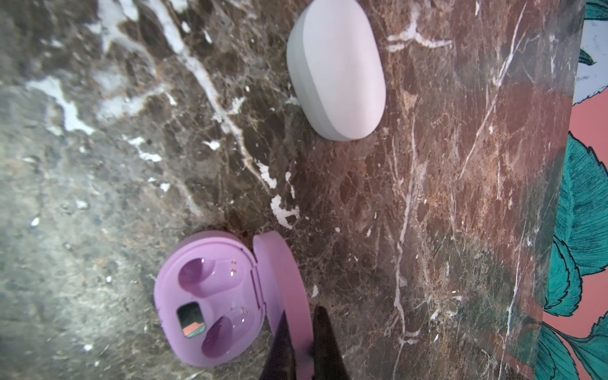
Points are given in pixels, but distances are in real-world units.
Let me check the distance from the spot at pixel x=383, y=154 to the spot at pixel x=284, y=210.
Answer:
8.2 centimeters
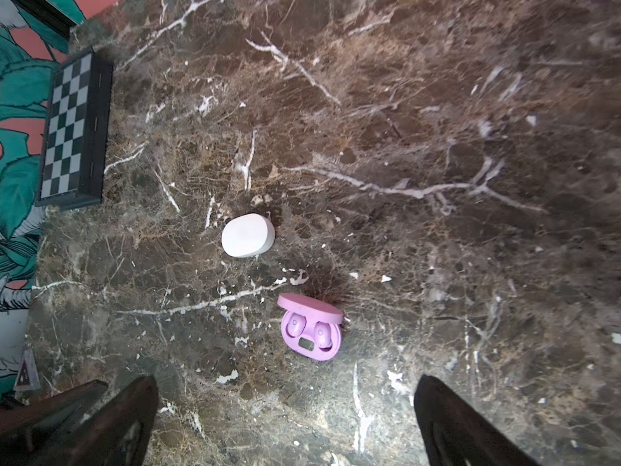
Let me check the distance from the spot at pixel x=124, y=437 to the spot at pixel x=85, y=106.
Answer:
52.1 centimeters
